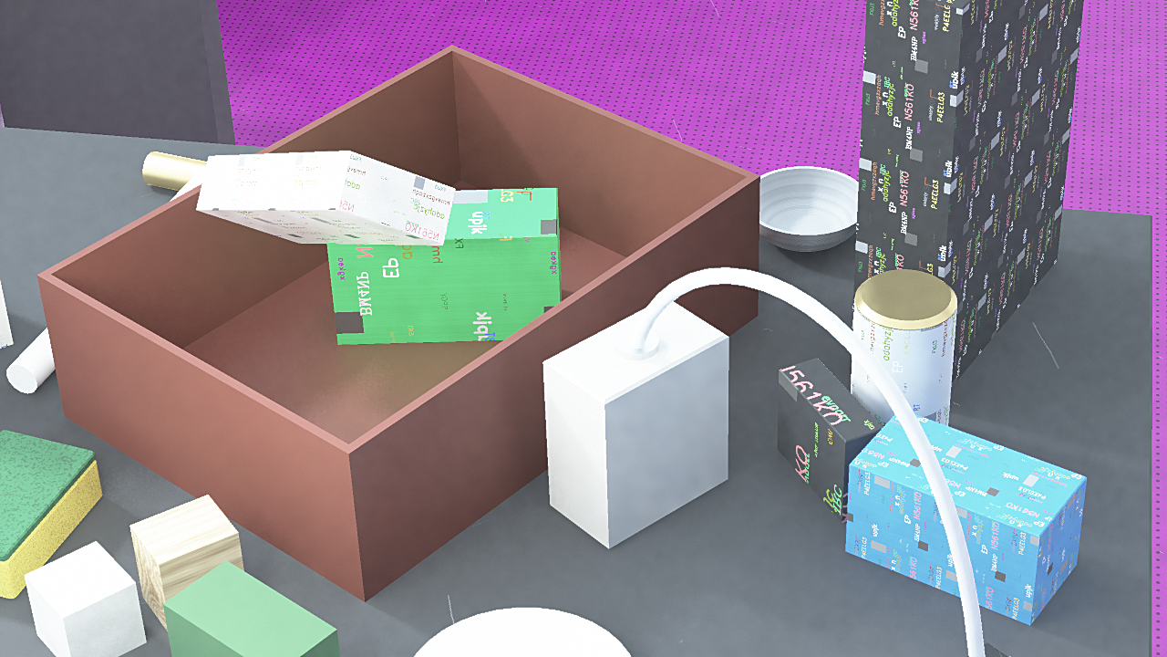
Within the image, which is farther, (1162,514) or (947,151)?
(1162,514)

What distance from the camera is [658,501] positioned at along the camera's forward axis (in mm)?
1570

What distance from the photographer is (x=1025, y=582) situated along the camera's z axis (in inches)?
58.01

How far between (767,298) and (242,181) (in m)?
0.400

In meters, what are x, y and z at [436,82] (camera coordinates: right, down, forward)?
(-0.113, -0.188, 1.851)

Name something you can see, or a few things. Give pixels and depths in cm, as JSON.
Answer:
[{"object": "sponge", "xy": [40, 502], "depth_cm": 155.5}, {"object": "can", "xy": [906, 341], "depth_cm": 155.0}]

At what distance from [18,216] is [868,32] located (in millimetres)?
730

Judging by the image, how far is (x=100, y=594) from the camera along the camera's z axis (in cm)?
146.5

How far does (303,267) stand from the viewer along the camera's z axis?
71.42 inches

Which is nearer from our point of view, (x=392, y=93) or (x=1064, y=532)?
(x=1064, y=532)

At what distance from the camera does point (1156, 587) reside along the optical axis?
2670 millimetres

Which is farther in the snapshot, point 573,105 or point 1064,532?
point 573,105

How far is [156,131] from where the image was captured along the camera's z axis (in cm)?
318.1

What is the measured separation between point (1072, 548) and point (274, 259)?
628 millimetres

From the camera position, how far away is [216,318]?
5.782 feet

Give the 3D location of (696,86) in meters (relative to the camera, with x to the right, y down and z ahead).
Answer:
(0.167, -0.358, 3.583)

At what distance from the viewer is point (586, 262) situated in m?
1.821

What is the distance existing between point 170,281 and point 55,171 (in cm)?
29.4
